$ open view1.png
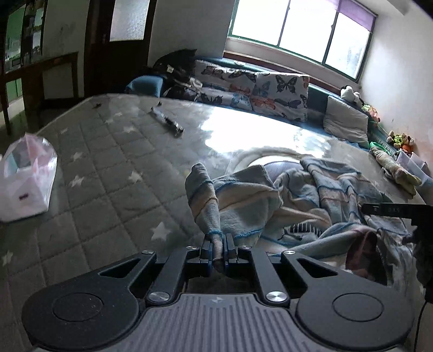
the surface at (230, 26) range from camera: 196.8 cm
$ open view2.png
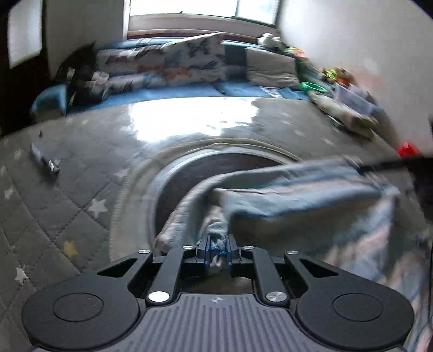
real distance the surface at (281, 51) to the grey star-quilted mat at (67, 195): 236.2 cm
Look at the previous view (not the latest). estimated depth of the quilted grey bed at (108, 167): 26.0 cm
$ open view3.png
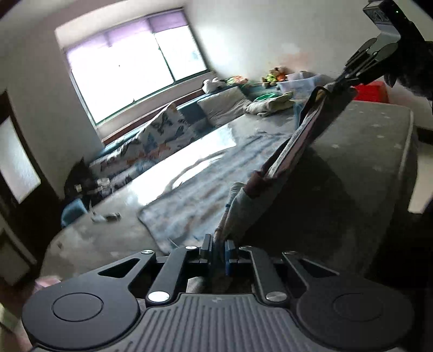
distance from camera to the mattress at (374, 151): 30.8 cm
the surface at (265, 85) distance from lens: 211.5 cm
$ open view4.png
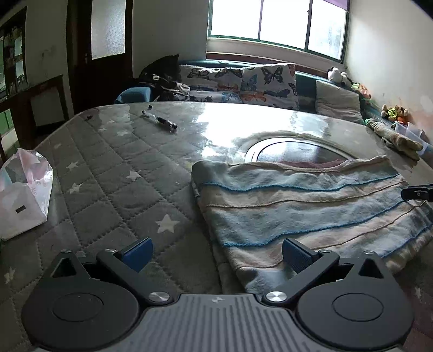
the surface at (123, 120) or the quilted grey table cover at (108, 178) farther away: the surface at (123, 120)
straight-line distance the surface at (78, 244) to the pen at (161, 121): 29.8 cm
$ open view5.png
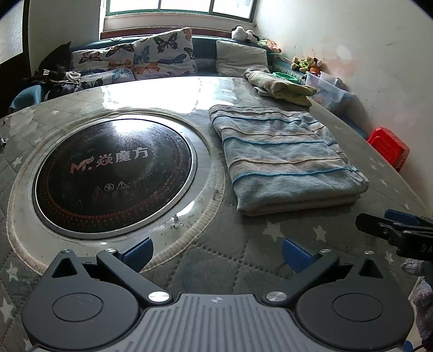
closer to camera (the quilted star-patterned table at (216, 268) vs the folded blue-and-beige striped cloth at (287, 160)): the quilted star-patterned table
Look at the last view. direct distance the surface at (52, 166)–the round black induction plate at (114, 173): 10.8 cm
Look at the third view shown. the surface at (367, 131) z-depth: 37.8 cm
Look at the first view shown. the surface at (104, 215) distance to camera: 19.9 cm
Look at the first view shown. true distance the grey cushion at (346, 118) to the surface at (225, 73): 133.1 cm
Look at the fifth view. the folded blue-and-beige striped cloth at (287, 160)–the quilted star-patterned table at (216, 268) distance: 16.3 cm
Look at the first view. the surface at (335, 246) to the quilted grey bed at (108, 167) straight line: 30.4 cm
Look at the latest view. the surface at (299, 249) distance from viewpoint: 10.7 cm
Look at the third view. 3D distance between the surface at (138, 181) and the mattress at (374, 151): 67.6 cm
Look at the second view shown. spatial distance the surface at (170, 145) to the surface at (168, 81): 140.1 cm
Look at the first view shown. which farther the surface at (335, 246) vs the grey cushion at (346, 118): the grey cushion at (346, 118)
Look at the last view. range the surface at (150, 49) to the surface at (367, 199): 184.9 cm
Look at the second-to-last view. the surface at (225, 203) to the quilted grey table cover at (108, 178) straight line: 16.3 cm
